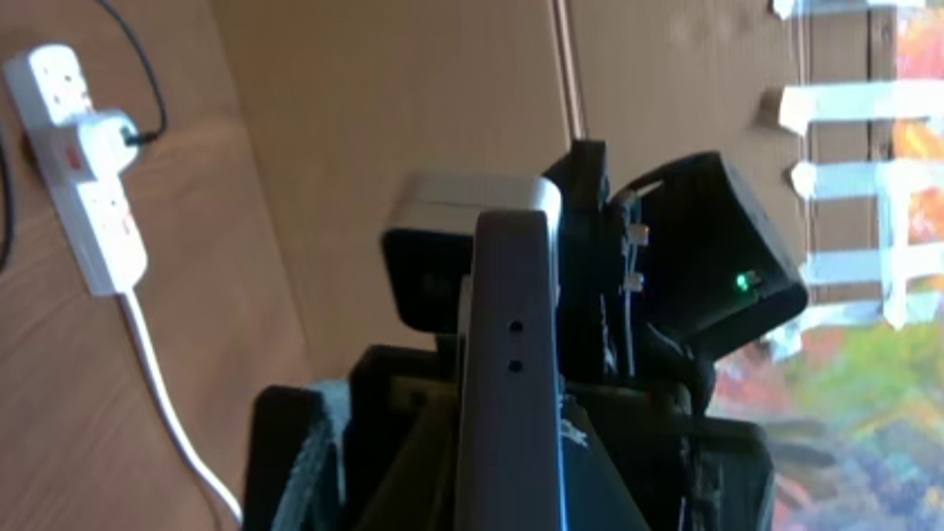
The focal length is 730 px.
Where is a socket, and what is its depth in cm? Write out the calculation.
Position in the image: (45, 79)
Opposite edges: (35, 51), (121, 291)
Span in pixels = sqrt((121 - 35)**2 + (291 - 51)**2) = 255 px
Real span ~ 20.3 cm
Distance from the camera = focal length * real span / span in pixels = 730 * 20.3 / 255 = 58.1 cm
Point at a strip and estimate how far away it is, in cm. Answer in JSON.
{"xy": [886, 97], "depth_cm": 95.5}
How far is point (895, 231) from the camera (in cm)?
102.2
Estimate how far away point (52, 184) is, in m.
0.571
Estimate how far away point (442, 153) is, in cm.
97.8
